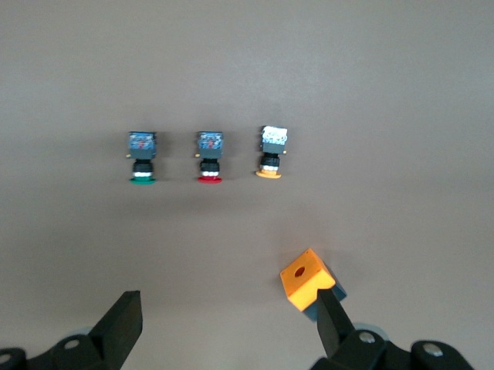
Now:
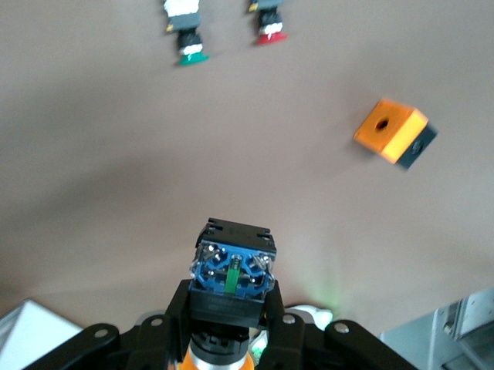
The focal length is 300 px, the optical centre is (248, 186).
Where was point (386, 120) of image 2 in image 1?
[303, 269]
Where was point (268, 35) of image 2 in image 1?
[205, 177]
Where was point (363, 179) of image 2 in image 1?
[286, 316]
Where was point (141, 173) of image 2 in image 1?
[78, 257]
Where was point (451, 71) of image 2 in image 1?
[380, 238]
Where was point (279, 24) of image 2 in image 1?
[216, 171]
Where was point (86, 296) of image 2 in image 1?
out of view
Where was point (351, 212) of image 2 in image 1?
[272, 346]
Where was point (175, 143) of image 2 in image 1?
[113, 240]
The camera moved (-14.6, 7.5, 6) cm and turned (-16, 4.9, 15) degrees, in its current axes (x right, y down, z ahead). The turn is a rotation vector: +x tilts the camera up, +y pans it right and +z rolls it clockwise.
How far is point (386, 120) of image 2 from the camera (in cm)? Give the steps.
Match in image 1: (303, 269)
Lens distortion: small
With the camera's turn undone = (303, 269) rotated by (16, -4.9, -15) degrees = (284, 171)
Disparity in x = 284 - 386 = -102 px
Pixels from centre = 284 - 248 = 36 px
Depth = (focal length * move right - pixels from centre * move ahead) / disparity = (300 * (-14.6) - 36 * 6) / (-102) = (-4380 - 216) / (-102) = -4596 / (-102) = 45.1 cm
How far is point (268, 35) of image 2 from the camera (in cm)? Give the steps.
Match in image 1: (205, 177)
Lens distortion: small
With the camera's turn undone = (205, 177) rotated by (16, -4.9, -15) degrees = (164, 106)
Disparity in x = 164 - 268 = -104 px
Pixels from centre = 164 - 248 = -84 px
Depth = (focal length * move right - pixels from centre * move ahead) / disparity = (300 * (-14.6) - (-84) * 6) / (-104) = (-4380 - (-504)) / (-104) = -3876 / (-104) = 37.3 cm
